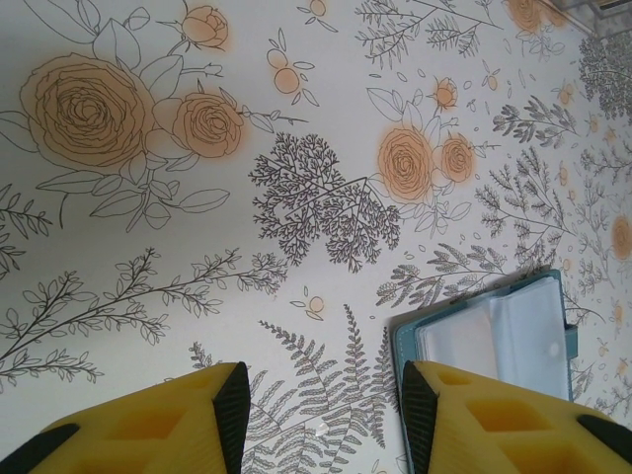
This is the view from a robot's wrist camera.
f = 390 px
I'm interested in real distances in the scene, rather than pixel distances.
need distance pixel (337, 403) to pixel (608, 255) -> 28.6cm.
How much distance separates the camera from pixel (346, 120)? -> 18.9cm.
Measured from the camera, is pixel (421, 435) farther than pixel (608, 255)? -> Nope.
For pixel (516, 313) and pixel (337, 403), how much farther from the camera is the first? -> 5.3cm.
